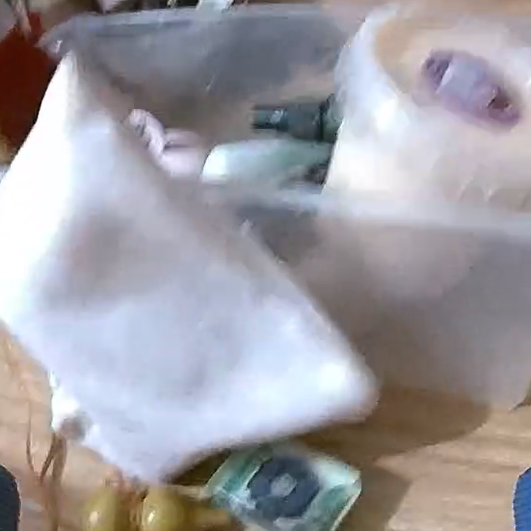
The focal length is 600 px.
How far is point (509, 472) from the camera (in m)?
0.160
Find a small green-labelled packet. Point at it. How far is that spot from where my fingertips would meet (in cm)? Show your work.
Where the fingertips would meet: pixel (268, 467), depth ≈ 12.9 cm
Small green-labelled packet: pixel (285, 490), depth ≈ 15.4 cm
Ahead = object depth − fingertip depth = 15.4 − 12.9 = 2.5 cm
Right of the fingertips ≈ 0.5 cm
Down from the fingertips ≈ 1.3 cm
Distance = √(ahead² + right² + down²) = √(2.5² + 0.5² + 1.3²) = 2.9 cm
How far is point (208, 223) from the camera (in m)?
0.134
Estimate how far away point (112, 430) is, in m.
0.155
